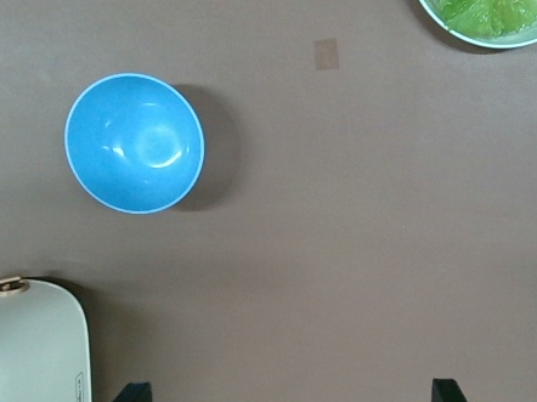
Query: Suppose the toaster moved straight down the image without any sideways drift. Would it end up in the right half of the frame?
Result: no
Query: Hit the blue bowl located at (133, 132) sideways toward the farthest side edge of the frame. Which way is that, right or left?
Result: right
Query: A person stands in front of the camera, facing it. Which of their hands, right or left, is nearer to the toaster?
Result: right
